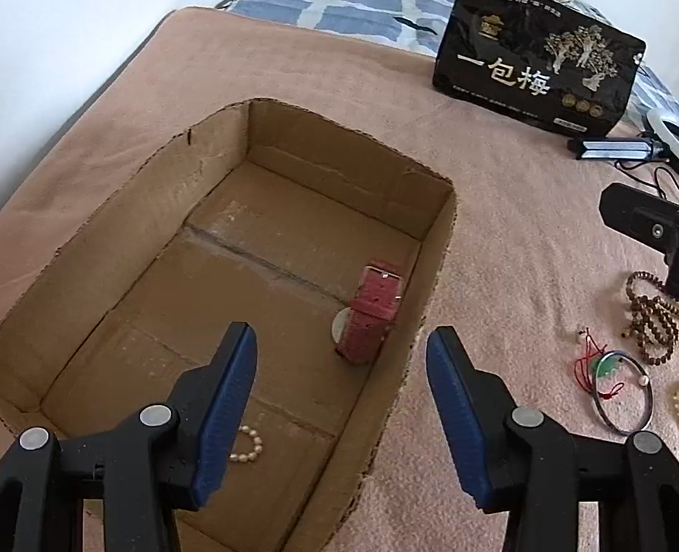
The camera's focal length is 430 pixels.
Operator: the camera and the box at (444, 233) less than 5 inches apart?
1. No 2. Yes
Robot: 1
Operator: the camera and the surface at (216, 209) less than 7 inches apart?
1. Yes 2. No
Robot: 2
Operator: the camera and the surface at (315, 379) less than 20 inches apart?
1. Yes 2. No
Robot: 1
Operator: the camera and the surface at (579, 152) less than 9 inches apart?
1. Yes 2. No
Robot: 2
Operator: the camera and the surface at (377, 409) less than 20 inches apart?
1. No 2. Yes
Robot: 2
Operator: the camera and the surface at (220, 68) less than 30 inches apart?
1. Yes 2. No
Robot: 1
